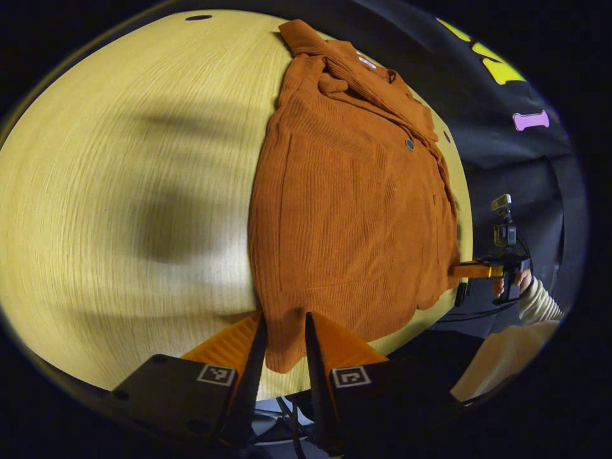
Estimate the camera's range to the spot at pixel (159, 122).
about 0.101 m
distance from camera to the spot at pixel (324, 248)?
about 0.166 m
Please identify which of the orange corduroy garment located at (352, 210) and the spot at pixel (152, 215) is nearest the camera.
the spot at pixel (152, 215)
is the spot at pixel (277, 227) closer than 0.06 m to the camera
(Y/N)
N
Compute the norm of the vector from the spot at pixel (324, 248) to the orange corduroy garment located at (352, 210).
about 0.052 m
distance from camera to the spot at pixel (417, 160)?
about 0.293 m
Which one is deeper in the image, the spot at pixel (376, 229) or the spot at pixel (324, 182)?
the spot at pixel (376, 229)
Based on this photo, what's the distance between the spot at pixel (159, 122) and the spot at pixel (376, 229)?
about 0.228 m
